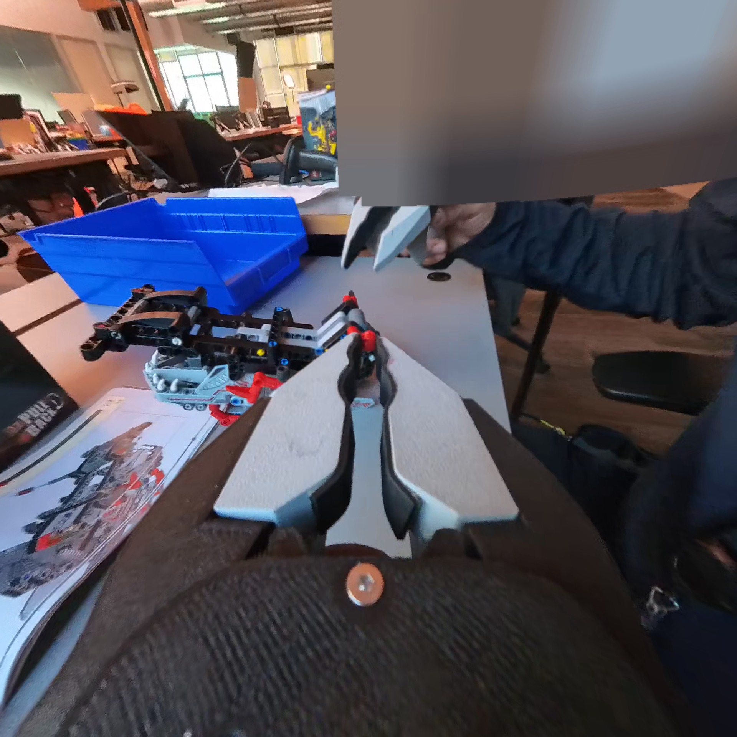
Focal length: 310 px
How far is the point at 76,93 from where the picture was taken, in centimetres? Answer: ~424.0 cm
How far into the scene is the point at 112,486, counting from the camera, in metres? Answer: ~0.215 m
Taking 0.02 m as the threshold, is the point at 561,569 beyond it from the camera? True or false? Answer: true
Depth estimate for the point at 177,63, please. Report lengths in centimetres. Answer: ~494.6 cm
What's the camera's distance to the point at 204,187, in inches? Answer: ~29.8 in
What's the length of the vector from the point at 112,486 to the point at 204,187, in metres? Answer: ~0.789 m
